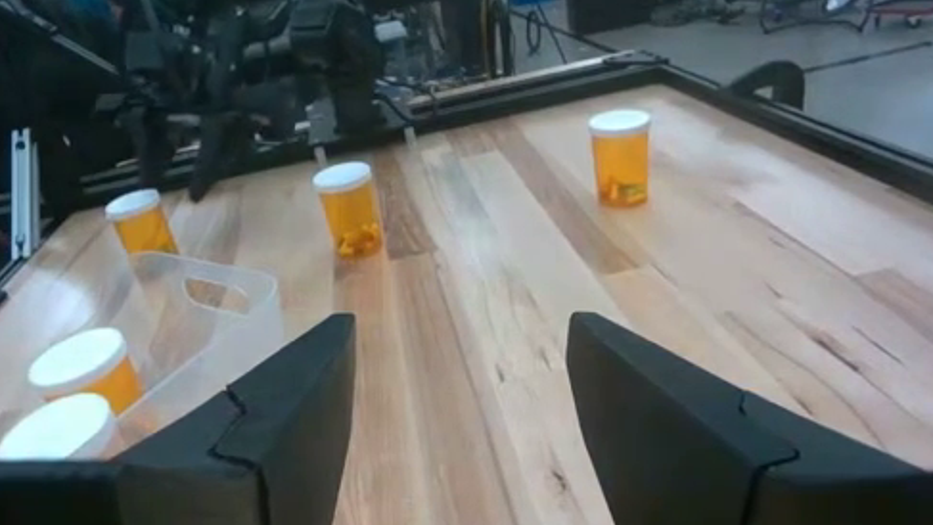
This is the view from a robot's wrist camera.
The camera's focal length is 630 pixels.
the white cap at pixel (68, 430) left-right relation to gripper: left
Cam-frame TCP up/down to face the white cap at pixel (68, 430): down
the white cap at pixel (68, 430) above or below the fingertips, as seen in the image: below
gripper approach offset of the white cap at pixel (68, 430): 11.2 centimetres
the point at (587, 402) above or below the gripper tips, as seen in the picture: below
